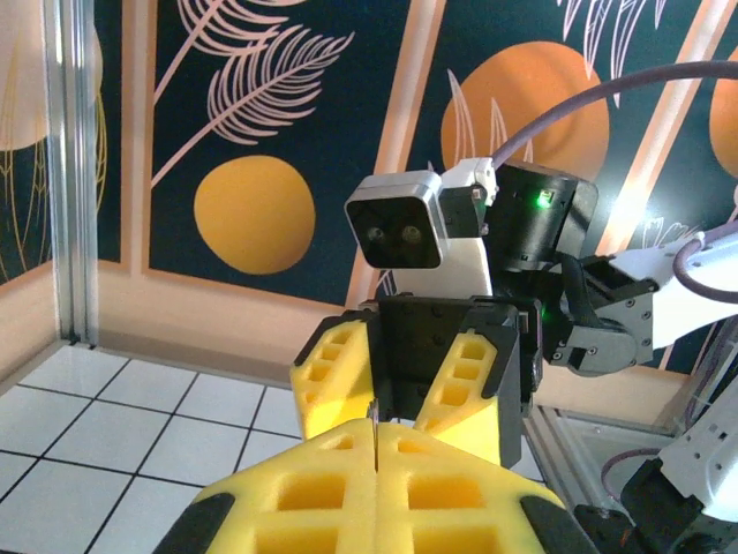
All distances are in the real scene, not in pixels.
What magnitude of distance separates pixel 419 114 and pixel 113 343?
0.600m

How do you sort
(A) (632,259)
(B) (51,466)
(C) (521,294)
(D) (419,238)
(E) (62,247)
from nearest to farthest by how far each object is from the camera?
(D) (419,238), (C) (521,294), (A) (632,259), (B) (51,466), (E) (62,247)

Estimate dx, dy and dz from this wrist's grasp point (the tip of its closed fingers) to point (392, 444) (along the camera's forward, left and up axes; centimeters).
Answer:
(-1.3, -0.3, 0.5)

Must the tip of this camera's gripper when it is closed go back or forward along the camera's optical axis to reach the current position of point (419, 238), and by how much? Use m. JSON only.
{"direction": "forward", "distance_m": 0.115}

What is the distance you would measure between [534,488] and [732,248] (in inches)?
13.27

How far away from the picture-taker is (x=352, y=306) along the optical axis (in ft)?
2.368

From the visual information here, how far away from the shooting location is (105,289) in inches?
28.00

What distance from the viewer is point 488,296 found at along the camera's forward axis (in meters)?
0.222

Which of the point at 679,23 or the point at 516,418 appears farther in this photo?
the point at 679,23

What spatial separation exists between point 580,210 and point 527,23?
41.0cm

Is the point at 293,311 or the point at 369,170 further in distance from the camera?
the point at 293,311

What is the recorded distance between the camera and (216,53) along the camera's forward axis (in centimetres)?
58.4

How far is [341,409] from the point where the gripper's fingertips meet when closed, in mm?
109

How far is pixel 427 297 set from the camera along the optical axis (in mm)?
229

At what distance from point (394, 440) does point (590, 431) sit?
78.8 cm

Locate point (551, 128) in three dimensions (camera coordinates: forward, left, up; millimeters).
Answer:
(616, -251, 205)

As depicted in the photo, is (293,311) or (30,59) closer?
(30,59)

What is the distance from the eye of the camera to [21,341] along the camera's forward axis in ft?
2.029

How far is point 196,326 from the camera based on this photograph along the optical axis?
73.3 cm

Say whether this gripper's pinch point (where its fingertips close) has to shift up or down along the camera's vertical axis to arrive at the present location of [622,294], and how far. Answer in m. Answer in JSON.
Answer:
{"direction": "up", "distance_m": 0.024}

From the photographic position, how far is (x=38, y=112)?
56.5 centimetres

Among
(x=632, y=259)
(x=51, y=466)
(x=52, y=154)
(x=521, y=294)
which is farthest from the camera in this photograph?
(x=52, y=154)

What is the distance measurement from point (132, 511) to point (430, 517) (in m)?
0.498

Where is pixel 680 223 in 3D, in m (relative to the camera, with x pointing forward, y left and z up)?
(0.665, -0.463, 0.083)

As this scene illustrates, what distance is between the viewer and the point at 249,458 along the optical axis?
54.2cm

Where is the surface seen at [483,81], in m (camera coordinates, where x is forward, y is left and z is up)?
(0.595, -0.153, 0.259)

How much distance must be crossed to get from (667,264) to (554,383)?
1.644 feet
